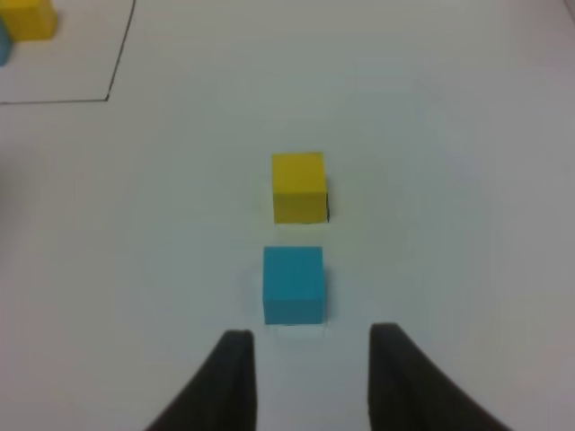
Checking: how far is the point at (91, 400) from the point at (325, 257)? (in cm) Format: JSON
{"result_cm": 19.1}
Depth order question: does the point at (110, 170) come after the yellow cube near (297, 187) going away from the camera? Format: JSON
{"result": true}
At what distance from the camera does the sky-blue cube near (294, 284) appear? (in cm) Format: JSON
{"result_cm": 36.4}
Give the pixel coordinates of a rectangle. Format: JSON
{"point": [108, 96]}
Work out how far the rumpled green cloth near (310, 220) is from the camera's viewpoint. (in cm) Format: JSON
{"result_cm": null}
